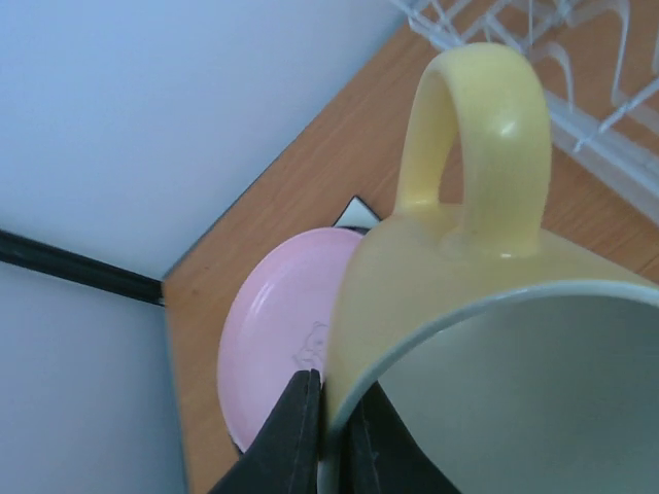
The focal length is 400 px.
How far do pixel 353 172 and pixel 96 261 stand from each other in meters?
0.409

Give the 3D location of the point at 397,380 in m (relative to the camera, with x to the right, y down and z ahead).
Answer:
(0.022, 0.041, 0.125)

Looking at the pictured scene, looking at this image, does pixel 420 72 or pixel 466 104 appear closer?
pixel 466 104

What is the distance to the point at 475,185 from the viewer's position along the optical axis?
71 millimetres

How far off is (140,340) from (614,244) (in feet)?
1.926

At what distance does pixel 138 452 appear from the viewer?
0.482m

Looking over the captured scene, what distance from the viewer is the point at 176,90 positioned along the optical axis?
471 mm

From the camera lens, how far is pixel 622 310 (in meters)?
0.098

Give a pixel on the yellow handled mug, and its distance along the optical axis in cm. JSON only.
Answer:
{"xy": [463, 257], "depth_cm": 7.7}

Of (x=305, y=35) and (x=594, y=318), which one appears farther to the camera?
(x=305, y=35)

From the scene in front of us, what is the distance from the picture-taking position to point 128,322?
23.47 inches

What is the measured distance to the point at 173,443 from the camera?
0.524 m

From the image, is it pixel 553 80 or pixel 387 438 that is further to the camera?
pixel 553 80

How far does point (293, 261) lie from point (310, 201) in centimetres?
12.9

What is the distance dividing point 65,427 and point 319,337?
31.7cm

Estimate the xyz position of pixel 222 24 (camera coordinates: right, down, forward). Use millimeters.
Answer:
(-113, -246, 438)

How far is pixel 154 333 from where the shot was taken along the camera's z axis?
24.46 inches

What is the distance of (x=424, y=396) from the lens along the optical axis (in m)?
0.126
